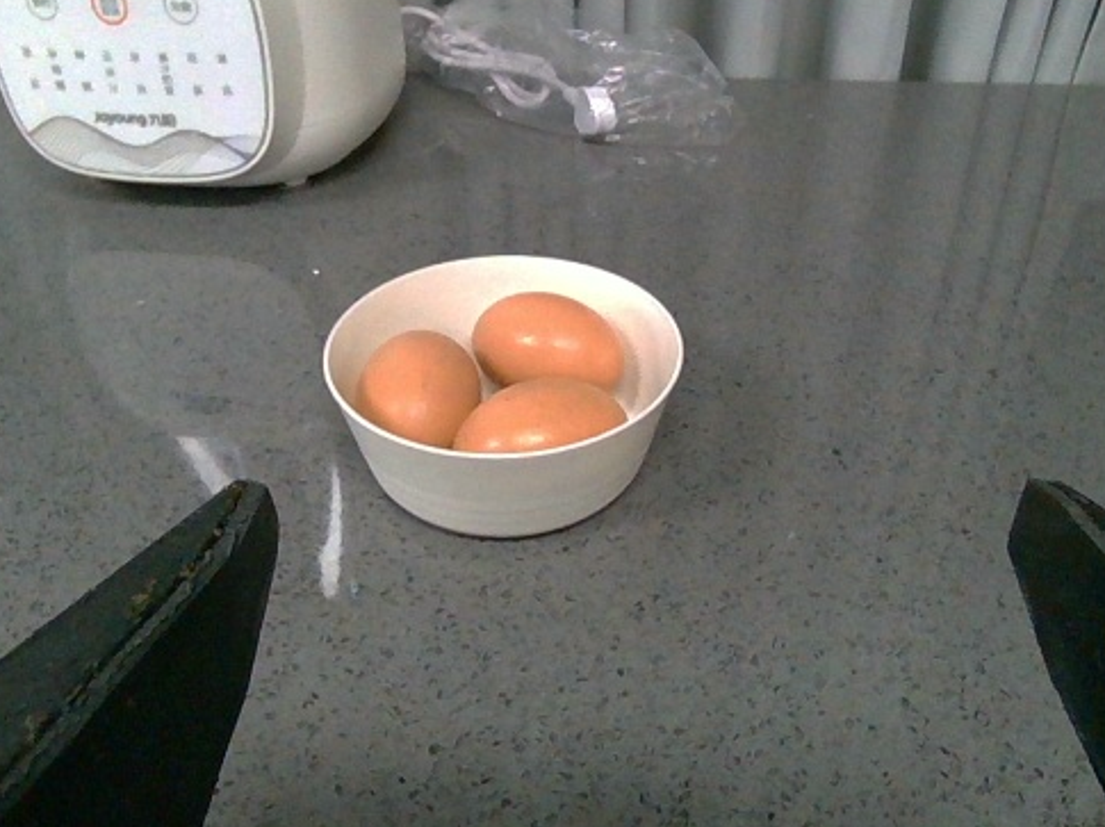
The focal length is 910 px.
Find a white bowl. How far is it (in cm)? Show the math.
Position in the image: (538, 490)
Endpoints: (333, 396), (666, 396)
Apparent size = 666 − 333 = 333 px
Actual size ≈ 10.8 cm
Depth = focal length × actual size / apparent size = 910 × 10.8 / 333 = 29.5 cm
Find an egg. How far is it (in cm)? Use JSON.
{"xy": [418, 392], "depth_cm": 29.2}
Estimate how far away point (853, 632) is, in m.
0.26
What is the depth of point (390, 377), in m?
0.30
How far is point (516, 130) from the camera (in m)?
0.61
